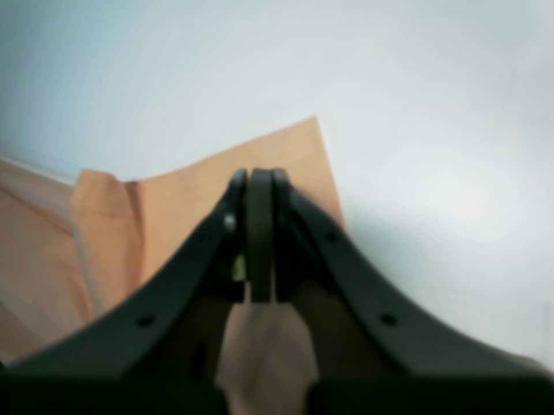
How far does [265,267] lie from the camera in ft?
0.310

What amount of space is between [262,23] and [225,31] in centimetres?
2.2

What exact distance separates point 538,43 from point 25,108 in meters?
0.319

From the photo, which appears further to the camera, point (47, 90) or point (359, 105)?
point (47, 90)

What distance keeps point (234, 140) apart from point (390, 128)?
0.078 meters

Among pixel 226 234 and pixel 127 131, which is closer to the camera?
pixel 226 234

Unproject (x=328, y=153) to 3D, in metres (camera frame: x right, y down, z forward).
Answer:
(0.023, -0.025, 0.145)

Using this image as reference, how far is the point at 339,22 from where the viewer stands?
14.2cm

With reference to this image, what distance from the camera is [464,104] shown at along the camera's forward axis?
12.3 centimetres

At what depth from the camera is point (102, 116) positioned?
0.208 meters

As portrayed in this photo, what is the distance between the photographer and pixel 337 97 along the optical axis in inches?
5.64

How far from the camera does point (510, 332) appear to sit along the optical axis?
0.119 meters

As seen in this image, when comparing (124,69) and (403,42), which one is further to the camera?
(124,69)

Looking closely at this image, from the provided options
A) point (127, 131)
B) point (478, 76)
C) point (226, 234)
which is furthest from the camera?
point (127, 131)

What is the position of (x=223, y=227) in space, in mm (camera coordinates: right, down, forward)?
(-15, 6, 88)

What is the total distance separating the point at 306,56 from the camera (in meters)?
0.149

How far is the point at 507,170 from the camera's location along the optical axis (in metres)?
0.119

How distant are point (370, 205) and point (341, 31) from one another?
7.9 cm

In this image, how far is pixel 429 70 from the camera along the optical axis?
0.418 ft

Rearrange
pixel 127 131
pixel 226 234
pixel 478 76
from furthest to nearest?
pixel 127 131, pixel 478 76, pixel 226 234

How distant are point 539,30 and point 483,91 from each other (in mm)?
26

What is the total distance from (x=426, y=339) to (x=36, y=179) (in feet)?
0.846

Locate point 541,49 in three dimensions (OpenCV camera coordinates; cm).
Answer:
(9.3, -5.6, 11.3)
